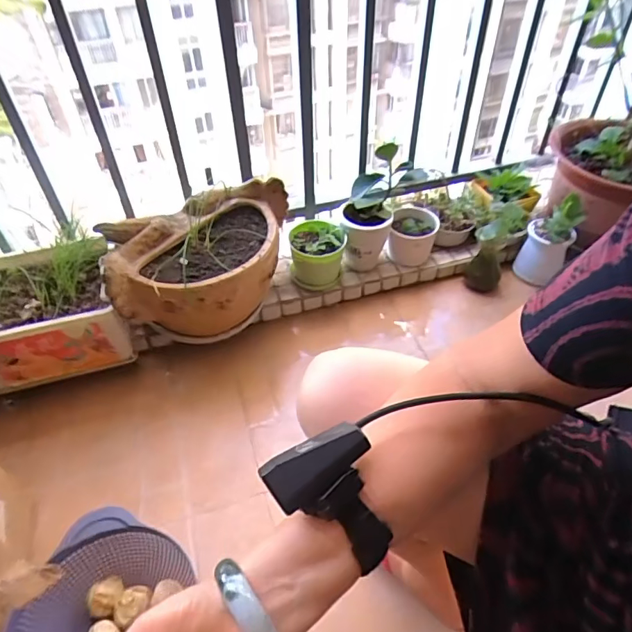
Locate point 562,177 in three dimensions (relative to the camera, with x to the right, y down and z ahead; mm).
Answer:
(600, -337, 1156)

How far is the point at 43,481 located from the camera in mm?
817

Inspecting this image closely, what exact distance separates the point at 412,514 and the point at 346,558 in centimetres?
5.2

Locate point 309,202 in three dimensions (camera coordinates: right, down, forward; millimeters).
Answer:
(-15, -264, 1103)

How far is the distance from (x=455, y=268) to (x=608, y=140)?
18.27 inches

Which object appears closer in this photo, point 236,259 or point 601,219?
point 236,259

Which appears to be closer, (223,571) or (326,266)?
(223,571)

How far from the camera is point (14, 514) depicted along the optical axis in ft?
2.495

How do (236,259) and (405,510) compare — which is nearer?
(405,510)

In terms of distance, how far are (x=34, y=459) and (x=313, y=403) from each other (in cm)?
68.8

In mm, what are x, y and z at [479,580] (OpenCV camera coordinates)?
(136, 220, 396)

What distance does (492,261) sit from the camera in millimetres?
1110

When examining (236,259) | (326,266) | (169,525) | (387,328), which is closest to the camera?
(169,525)

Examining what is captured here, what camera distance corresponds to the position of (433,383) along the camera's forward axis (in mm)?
359

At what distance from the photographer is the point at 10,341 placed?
0.843 meters

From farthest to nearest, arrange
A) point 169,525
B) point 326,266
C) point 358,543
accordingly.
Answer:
point 326,266 → point 169,525 → point 358,543

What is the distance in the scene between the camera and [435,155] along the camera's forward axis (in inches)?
45.02

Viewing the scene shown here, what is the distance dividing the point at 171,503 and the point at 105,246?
1.656 feet

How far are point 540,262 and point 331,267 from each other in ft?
1.753

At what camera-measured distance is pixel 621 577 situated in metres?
0.363

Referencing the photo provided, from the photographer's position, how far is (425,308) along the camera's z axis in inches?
47.18

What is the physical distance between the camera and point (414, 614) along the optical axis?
0.696 m

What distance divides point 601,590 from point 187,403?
29.87 inches
